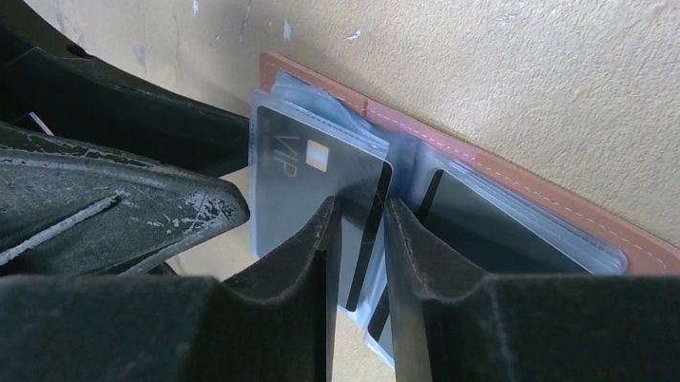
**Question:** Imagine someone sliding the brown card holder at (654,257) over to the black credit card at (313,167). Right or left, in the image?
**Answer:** left

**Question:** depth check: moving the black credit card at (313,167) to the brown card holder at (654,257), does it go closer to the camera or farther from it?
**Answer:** closer

